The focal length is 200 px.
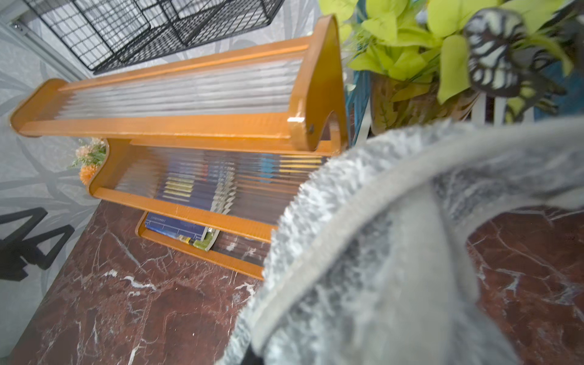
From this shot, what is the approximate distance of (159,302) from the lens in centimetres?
44.1

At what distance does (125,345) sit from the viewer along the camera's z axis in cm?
42.1

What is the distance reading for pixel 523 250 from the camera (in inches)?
11.53

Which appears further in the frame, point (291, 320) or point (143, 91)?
point (143, 91)

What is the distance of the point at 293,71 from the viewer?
0.16 meters

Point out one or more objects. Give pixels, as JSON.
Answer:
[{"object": "cloth", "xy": [394, 252]}]

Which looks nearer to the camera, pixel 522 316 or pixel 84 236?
pixel 522 316

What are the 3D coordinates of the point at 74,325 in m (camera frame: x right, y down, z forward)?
(-0.501, 0.314, 0.486)

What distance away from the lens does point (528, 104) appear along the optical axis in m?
0.15

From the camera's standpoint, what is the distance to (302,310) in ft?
0.21

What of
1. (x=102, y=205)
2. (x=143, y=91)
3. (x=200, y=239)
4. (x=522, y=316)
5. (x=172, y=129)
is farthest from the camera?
(x=102, y=205)

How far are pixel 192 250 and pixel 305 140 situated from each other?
1.357 ft

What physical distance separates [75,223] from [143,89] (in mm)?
717

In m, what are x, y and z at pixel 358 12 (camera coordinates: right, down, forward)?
(0.088, -0.192, 0.245)

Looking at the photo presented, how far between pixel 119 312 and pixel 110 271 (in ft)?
0.38

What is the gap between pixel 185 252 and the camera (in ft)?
1.47

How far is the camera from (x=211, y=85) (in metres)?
0.20

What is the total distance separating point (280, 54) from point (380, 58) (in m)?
0.17
